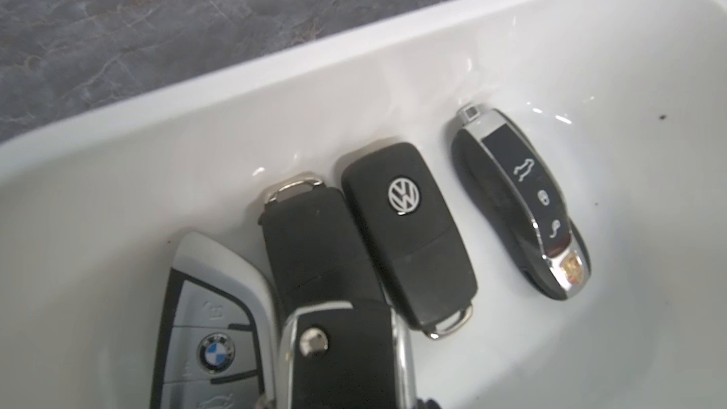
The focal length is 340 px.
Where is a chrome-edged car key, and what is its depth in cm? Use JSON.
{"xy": [507, 180], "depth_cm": 13.3}
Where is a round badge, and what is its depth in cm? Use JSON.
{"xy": [215, 352], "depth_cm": 10.6}
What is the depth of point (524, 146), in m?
0.137
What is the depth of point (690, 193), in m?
0.140
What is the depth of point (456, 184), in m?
0.147
